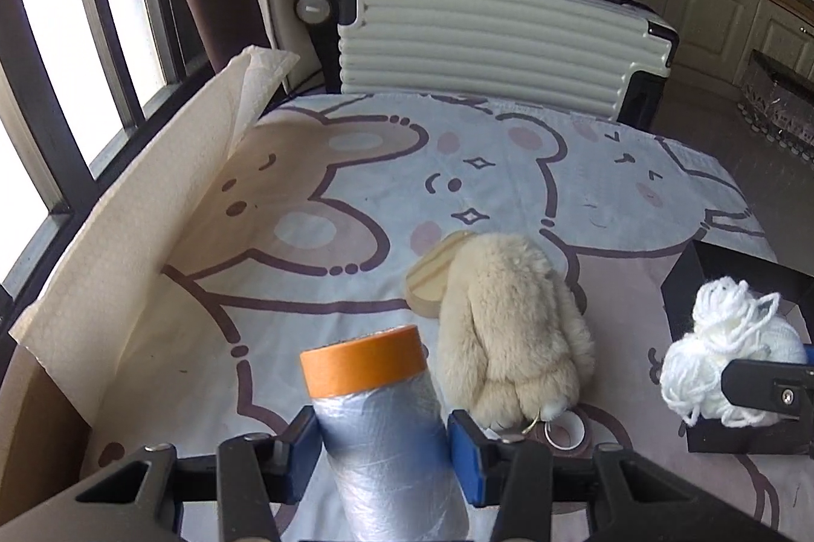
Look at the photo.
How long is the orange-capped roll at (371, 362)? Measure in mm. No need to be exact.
39mm
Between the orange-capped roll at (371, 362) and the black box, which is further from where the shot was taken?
the black box
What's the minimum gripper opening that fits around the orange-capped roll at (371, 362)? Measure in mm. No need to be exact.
16mm
